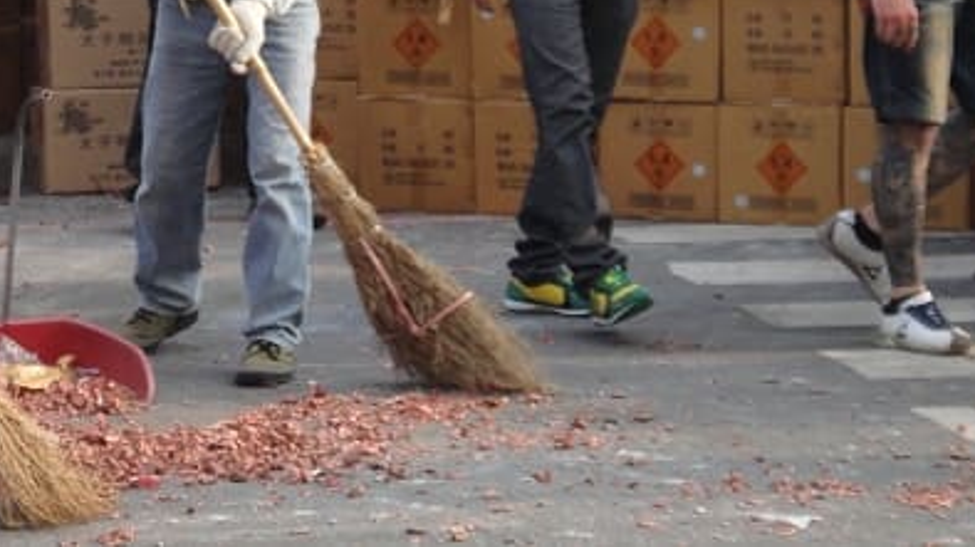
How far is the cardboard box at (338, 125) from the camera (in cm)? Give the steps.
Opposite edges: (351, 80), (350, 172)
True size: about 30.5 cm
Apparent size = sqrt((351 - 350)^2 + (172 - 80)^2) = 92 px
Focal length: about 3250 px
Distance from the camera = focal length * true size / apparent size = 3250 * 30.5 / 92 = 1077.4 cm
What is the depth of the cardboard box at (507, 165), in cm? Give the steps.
Opposite edges: (504, 99), (504, 216)
True size: about 38.0 cm
Apparent size = 216 - 99 = 117 px
Distance from the camera = focal length * true size / apparent size = 3250 * 38.0 / 117 = 1055.6 cm
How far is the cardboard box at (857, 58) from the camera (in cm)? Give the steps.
Opposite edges: (856, 0), (858, 107)
True size: about 34.9 cm
Apparent size = sqrt((858 - 856)^2 + (107 - 0)^2) = 107 px
Distance from the camera = focal length * true size / apparent size = 3250 * 34.9 / 107 = 1060.0 cm
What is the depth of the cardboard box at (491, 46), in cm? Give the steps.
Opposite edges: (500, 6), (507, 99)
True size: about 30.2 cm
Apparent size = sqrt((507 - 500)^2 + (99 - 6)^2) = 93 px
Distance from the camera = focal length * true size / apparent size = 3250 * 30.2 / 93 = 1055.4 cm
